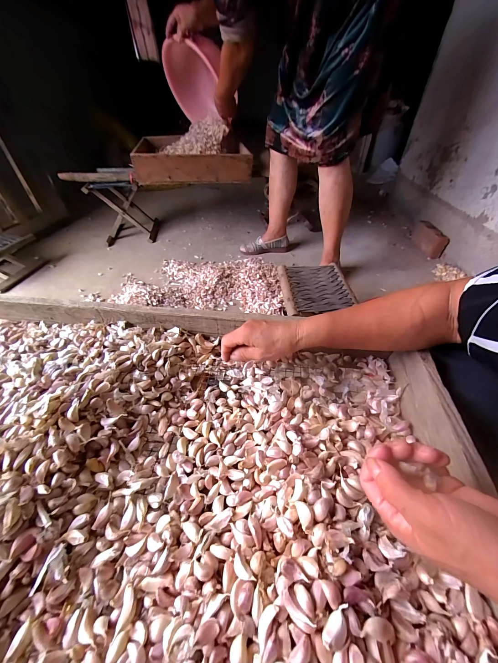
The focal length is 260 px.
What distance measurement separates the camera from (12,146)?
134.3 cm

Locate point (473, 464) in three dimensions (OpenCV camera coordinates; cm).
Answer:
(21.5, 12.7, 24.6)

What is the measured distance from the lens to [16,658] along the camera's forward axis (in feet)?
0.665

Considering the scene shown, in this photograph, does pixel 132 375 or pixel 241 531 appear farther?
pixel 132 375

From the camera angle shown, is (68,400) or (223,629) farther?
(68,400)

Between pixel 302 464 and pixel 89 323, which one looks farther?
pixel 89 323

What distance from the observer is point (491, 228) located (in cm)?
107.1

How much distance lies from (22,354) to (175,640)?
1.299 feet

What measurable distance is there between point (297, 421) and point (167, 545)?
0.606ft

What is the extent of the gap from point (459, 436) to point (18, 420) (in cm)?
48.2

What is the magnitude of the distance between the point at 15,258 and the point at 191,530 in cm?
159.3

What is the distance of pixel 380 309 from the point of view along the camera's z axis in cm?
31.4

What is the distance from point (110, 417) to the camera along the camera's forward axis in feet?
1.057

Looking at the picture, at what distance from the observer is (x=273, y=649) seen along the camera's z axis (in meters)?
0.186

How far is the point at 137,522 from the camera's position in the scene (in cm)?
26.4

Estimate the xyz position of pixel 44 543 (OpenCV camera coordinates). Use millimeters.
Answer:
(-191, 198, 239)

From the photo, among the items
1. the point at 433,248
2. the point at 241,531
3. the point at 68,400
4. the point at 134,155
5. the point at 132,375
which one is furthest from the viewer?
the point at 433,248

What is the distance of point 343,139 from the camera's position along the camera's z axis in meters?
0.875

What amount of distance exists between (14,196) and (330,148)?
1673mm

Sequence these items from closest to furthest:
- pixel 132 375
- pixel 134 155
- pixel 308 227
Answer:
pixel 132 375 → pixel 134 155 → pixel 308 227

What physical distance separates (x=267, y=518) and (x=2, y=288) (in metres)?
1.452

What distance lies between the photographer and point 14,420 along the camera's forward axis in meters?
0.290

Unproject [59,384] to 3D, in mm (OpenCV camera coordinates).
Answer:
(-247, 69, 334)
